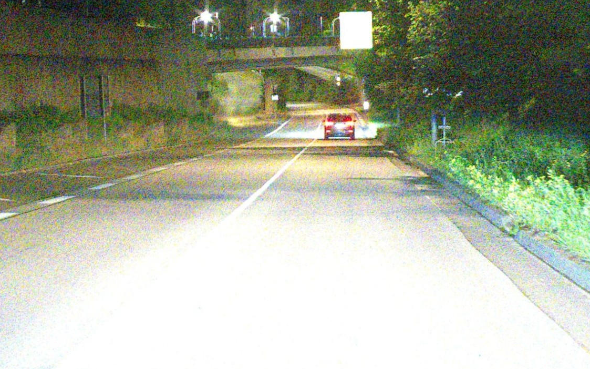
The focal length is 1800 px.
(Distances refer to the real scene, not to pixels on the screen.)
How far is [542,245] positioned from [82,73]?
6071 centimetres

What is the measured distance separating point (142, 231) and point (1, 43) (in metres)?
39.5

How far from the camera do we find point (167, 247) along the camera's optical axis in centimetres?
2050

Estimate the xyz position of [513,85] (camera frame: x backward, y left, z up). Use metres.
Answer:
(-43.82, -5.34, 2.39)

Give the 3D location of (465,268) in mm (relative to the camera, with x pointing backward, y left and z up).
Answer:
(-18008, -1704, -841)

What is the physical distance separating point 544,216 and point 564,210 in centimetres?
83

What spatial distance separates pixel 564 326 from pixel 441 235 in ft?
32.3

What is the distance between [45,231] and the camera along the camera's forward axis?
23.4 meters

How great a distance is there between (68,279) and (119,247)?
11.9 feet

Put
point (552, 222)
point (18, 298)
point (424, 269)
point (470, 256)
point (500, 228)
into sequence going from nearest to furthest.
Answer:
point (18, 298)
point (424, 269)
point (470, 256)
point (552, 222)
point (500, 228)

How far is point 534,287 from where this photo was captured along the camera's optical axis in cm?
1617

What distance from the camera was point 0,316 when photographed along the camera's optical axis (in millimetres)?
13808

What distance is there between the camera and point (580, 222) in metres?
19.0

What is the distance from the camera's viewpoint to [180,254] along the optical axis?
1958 centimetres

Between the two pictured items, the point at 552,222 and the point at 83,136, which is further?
the point at 83,136

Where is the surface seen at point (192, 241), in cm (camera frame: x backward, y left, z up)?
(-2142, 122, -67)

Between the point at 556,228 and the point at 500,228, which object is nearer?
the point at 556,228

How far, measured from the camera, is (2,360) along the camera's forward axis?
11343 millimetres

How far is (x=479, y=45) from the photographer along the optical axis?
44.0 meters

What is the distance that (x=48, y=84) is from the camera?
70188 millimetres

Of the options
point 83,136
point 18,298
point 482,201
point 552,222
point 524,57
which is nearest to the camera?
point 18,298

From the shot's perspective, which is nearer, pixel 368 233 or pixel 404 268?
pixel 404 268

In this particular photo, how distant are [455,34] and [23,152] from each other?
463 inches
